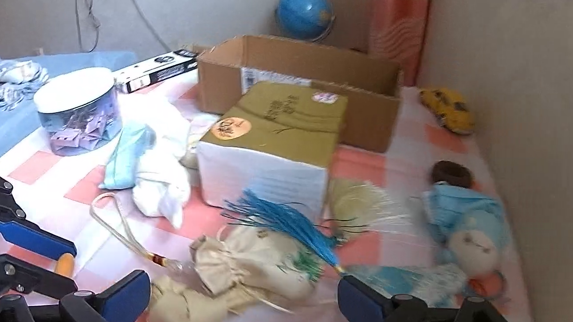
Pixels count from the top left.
Assuming x increases rightward, does the yellow toy car have a smaller x-coordinate than the image's centre pixel?
Answer: No.
For a person standing where the camera is and facing the same way, which hand, right or left, is farther from the yellow toy car?
Answer: Left.
